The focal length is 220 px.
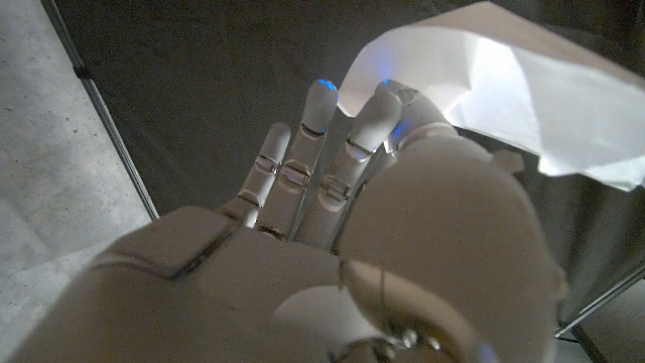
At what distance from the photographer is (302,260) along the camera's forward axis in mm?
65

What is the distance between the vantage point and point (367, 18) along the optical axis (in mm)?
416

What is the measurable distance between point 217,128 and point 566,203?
2.997ft

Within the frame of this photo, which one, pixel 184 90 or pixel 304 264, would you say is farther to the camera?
pixel 184 90

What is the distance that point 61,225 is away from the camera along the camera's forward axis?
2.057 ft

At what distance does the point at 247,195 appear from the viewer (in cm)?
12.7

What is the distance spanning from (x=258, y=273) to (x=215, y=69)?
1.823ft

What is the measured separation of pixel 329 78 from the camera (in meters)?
0.476

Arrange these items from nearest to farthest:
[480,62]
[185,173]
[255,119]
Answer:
[480,62] < [255,119] < [185,173]

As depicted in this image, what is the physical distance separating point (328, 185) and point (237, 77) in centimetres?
48.5

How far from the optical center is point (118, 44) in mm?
492

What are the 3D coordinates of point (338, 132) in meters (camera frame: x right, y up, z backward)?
(0.028, 0.126, -0.537)

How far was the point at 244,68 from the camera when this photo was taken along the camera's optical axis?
483mm

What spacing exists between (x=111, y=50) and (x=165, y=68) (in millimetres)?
123

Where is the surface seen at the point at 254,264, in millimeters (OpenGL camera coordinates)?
(-20, -19, -62)

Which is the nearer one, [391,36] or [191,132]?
[391,36]

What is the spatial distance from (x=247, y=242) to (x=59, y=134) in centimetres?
85.4

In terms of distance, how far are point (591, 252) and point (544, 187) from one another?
0.984ft

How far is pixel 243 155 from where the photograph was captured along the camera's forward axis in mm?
613

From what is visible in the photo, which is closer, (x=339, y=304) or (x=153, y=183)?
(x=339, y=304)

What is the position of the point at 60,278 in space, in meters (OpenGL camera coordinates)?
(-0.772, -0.240, -0.652)

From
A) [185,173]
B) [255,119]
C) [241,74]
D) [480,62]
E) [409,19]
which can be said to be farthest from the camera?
[185,173]

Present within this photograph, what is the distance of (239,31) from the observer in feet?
1.467
